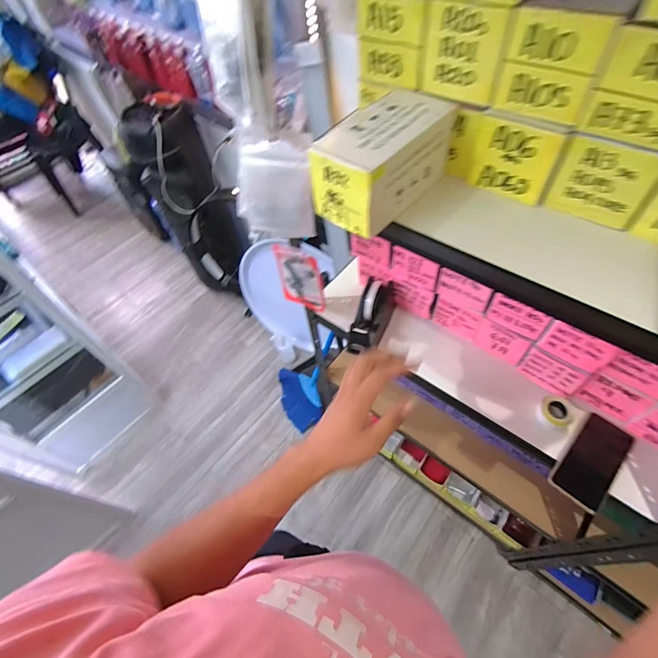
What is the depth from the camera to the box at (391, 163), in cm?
47.3
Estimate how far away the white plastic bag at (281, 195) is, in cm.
57.4
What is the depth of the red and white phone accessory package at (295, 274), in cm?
76.1
